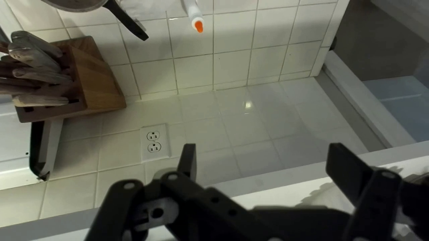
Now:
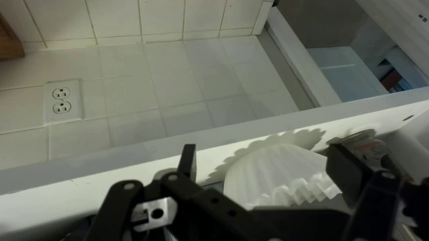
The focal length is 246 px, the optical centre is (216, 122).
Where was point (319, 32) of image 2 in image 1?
[376, 64]
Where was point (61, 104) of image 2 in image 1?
[153, 145]
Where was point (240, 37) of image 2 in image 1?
[299, 79]
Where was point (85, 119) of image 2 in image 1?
[172, 157]
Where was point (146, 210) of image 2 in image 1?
on the gripper
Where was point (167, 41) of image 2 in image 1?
[234, 87]
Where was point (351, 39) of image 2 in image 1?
[413, 69]
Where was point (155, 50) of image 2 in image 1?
[224, 96]
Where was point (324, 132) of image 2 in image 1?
[401, 169]
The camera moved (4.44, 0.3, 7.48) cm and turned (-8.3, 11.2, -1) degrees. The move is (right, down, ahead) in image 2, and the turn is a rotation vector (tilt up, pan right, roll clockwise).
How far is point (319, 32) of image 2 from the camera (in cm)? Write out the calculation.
Match in image 1: (376, 64)
Lens distortion: small
With the camera's turn undone = (376, 64) rotated by (8.3, -11.2, 1) degrees = (321, 35)
Parallax in y = 35 - 32 = 3 px, too small to triangulate
Depth by eye ≈ 256.1 cm
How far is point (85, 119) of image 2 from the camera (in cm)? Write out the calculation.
Match in image 1: (172, 157)
Lens distortion: small
With the camera's turn undone = (172, 157) rotated by (8.3, -11.2, 1) degrees = (120, 121)
Parallax in x = 120 - 85 = 35 px
Pixels from centre = 120 - 216 = -96 px
Depth = (focal length · move right - pixels from centre · move ahead) / parallax = (246 · 4.44 - (-96) · 7.48) / 35 = (1092.24 - (-718.08)) / 35 = 1810.32 / 35 = 51.7 cm
